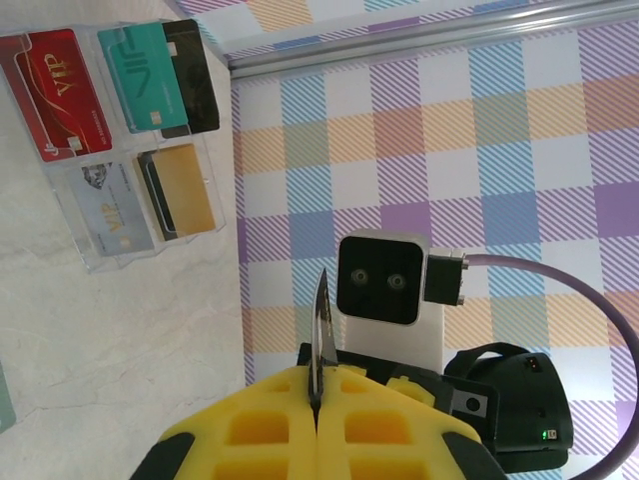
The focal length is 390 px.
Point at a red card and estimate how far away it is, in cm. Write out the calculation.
Pixel: (52, 67)
Edge pixels: (21, 108), (90, 83)
Size in pixels = sqrt((90 - 21)**2 + (108 - 83)**2) = 73 px
Physical size ~ 5.5 cm
Depth = focal length * physical size / size in pixels = 390 * 5.5 / 73 = 29.4 cm
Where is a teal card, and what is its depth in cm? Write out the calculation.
Pixel: (136, 50)
Edge pixels: (115, 84), (174, 70)
Size in pixels = sqrt((174 - 115)**2 + (84 - 70)**2) = 61 px
Physical size ~ 5.3 cm
Depth = focal length * physical size / size in pixels = 390 * 5.3 / 61 = 33.9 cm
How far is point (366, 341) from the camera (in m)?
0.199
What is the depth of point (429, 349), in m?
0.191
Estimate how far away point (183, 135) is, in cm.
36.9
